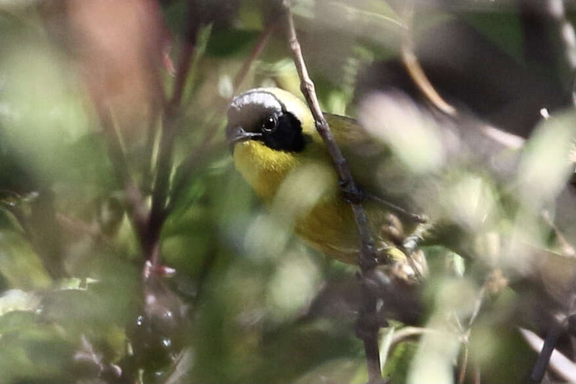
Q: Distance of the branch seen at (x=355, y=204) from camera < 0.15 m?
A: No
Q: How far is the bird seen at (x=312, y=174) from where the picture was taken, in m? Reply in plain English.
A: The distance between the lens and the bird seen at (x=312, y=174) is 0.309 m.
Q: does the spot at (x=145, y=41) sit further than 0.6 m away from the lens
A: No
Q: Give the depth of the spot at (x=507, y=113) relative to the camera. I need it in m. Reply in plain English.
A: The distance from the camera to the spot at (x=507, y=113) is 0.317 m.
